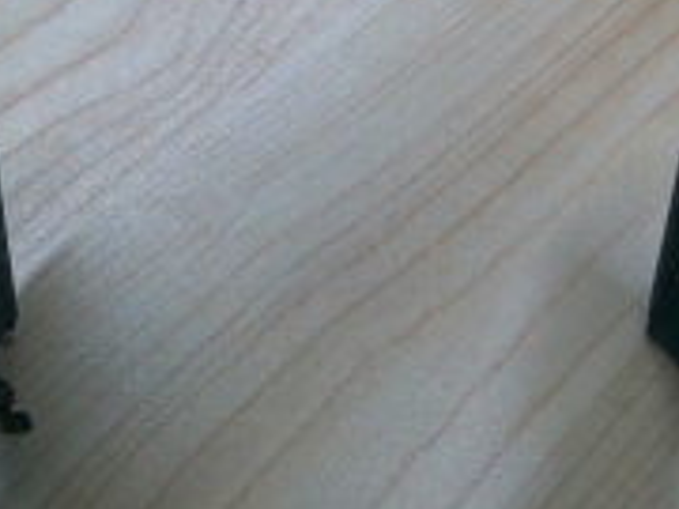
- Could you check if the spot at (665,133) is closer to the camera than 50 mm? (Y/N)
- N
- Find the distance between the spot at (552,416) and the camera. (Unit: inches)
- about 3.9 in
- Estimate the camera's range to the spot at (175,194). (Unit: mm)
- about 106 mm
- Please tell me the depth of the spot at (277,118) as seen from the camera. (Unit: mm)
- about 111 mm
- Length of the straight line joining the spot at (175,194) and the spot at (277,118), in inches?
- about 0.7 in
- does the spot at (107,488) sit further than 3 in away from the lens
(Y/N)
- Y
